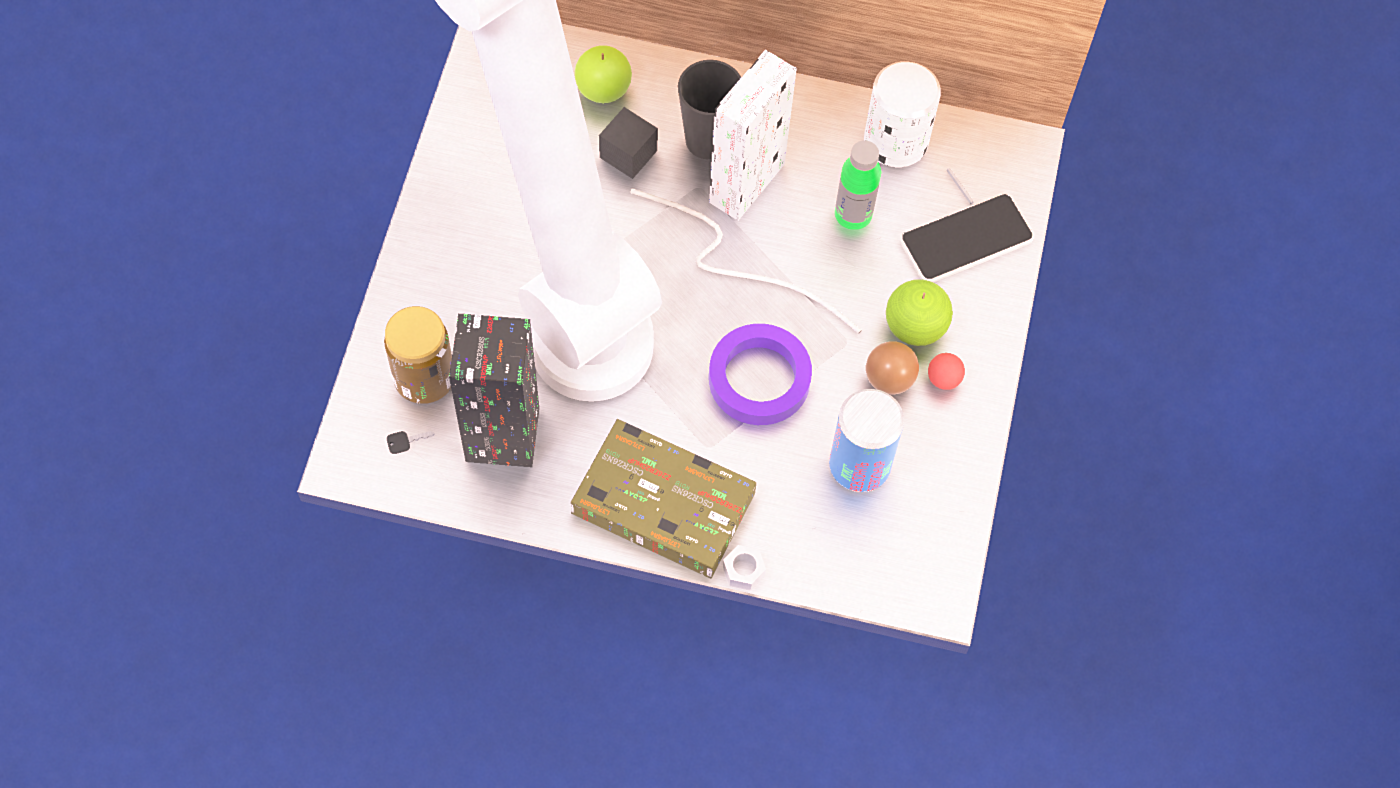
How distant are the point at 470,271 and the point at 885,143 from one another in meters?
0.483

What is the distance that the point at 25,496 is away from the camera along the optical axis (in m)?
2.849

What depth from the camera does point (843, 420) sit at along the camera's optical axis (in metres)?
2.033

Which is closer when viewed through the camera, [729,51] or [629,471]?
[629,471]

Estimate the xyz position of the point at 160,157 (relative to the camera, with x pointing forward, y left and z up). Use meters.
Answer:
(3.092, 0.823, 0.361)

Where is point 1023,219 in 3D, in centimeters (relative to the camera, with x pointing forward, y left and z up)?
(227.0, -36.3, 19.6)

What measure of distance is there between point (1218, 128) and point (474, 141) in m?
1.379

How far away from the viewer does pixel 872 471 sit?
2079 millimetres

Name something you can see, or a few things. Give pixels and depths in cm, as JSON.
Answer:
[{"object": "ball", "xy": [892, 367], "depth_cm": 213.5}]

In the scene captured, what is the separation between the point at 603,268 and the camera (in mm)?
2011

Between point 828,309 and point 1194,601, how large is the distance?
0.907 metres

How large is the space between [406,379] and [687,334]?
0.312 m

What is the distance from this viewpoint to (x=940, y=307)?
85.00 inches

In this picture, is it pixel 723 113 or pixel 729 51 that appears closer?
pixel 723 113

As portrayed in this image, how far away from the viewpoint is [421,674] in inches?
108.46

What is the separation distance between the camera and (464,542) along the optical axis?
283.8 centimetres

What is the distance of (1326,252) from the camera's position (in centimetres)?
307.8

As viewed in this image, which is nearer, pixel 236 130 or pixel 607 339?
pixel 607 339
